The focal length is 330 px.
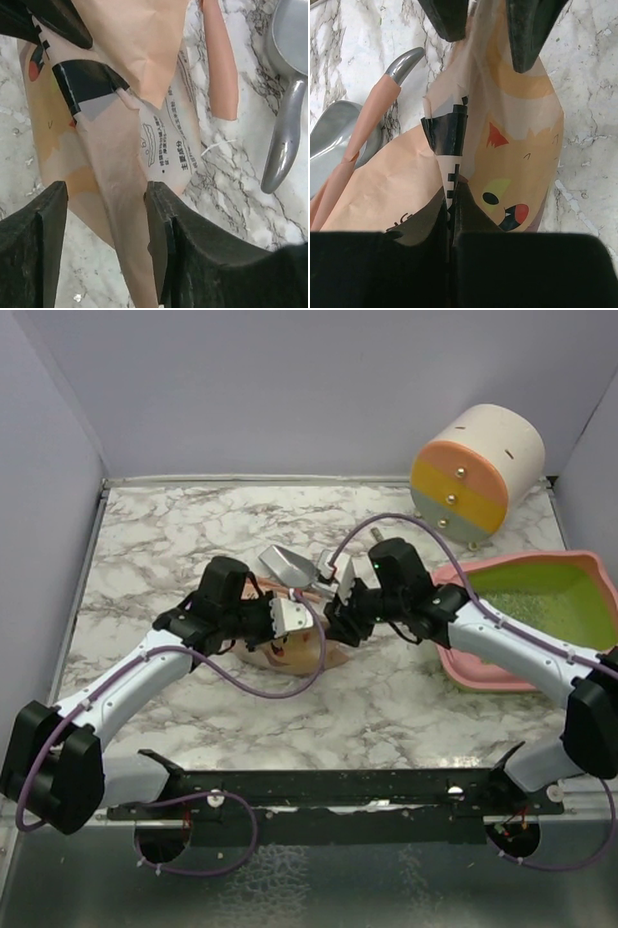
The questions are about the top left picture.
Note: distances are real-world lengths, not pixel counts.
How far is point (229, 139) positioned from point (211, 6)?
15.9cm

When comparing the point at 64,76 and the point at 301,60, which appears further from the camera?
the point at 301,60

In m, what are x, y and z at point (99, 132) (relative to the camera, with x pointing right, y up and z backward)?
(-0.023, 0.009, -0.134)

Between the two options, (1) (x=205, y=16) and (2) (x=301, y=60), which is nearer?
(1) (x=205, y=16)

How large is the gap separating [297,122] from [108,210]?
0.179m

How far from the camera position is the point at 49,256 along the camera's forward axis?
99mm

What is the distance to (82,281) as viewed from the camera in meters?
0.282

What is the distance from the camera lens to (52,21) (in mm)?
129

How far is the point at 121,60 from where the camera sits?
0.547ft

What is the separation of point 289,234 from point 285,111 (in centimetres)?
10.8

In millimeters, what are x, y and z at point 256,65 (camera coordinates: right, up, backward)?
(92, 79, -304)

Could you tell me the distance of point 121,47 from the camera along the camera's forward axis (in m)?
0.163

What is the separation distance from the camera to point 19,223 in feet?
0.297

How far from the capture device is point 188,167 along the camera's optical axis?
20.3 centimetres

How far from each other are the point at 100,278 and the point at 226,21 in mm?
255

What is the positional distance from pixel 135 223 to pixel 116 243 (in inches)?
0.50

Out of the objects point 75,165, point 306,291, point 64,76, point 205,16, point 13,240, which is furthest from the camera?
point 75,165

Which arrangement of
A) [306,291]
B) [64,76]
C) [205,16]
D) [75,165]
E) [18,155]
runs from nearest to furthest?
[306,291], [64,76], [205,16], [75,165], [18,155]

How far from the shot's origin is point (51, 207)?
0.106m

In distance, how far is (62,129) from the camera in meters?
0.188

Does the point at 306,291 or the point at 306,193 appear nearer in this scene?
the point at 306,291

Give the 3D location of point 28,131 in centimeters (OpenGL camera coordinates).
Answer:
(-11.2, 2.1, -28.6)

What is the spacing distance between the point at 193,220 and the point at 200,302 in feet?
0.139
